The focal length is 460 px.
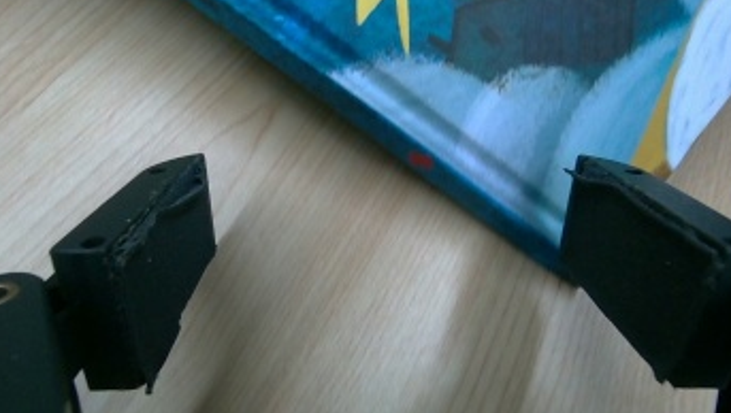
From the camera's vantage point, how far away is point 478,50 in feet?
0.322

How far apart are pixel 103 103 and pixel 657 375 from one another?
0.427ft

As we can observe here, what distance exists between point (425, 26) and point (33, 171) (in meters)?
0.095

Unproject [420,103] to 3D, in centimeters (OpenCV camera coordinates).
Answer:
(1.2, -2.2, 9.8)

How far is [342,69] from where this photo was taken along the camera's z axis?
0.097 metres

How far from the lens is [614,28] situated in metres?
0.100

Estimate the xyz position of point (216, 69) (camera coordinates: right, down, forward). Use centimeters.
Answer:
(-4.1, -3.7, 12.4)

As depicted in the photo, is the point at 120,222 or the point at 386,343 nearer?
the point at 120,222

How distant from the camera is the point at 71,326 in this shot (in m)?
0.065

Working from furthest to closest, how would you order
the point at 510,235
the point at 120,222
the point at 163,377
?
the point at 510,235, the point at 163,377, the point at 120,222

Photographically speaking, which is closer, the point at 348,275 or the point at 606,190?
the point at 606,190

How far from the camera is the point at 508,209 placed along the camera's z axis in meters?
0.101

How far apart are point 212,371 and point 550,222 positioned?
0.257 feet

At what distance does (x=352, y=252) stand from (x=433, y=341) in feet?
0.090

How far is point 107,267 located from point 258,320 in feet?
0.142

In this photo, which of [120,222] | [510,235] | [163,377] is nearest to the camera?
[120,222]

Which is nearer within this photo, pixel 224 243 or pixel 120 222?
pixel 120 222

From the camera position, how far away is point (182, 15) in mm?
129

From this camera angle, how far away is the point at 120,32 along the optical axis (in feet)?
0.405

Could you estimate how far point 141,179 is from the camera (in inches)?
3.29

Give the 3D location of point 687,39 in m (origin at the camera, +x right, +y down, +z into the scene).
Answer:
(0.077, -0.040, 0.110)

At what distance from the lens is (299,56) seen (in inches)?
3.80
